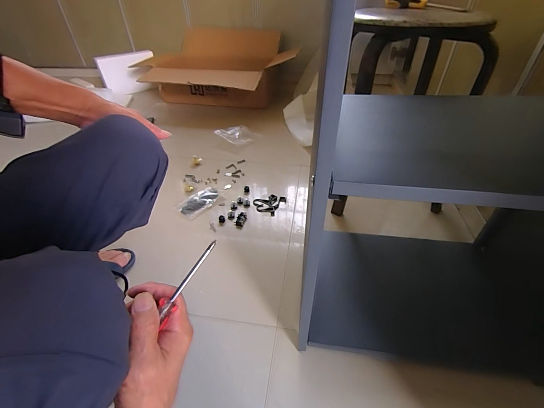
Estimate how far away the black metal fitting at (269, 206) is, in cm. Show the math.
Edge pixels: (252, 203), (286, 198)
Physical size: about 10.1 cm
Size in the image = sqrt((286 - 252)^2 + (203 - 198)^2) = 34 px
Focal length: about 270 px
Distance from the camera = focal length * physical size / size in the image = 270 * 10.1 / 34 = 80.2 cm
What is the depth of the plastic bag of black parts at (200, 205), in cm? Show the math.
Edge pixels: (180, 213), (222, 190)
Physical size: about 14.5 cm
Size in the image = sqrt((222 - 180)^2 + (213 - 190)^2) = 48 px
Distance from the camera = focal length * physical size / size in the image = 270 * 14.5 / 48 = 81.6 cm
